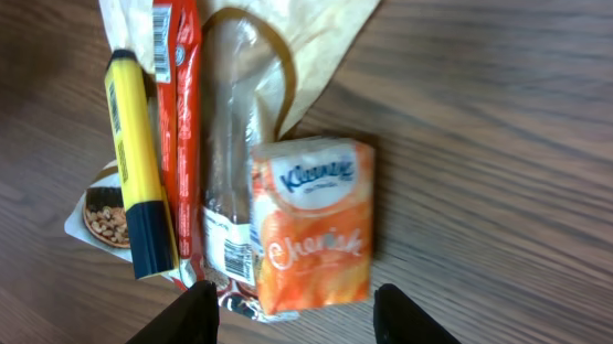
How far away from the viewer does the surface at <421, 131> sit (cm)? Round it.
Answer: 16
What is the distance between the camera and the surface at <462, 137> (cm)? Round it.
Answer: 15
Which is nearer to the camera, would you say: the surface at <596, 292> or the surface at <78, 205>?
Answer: surface at <596, 292>
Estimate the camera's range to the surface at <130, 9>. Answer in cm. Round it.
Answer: 17
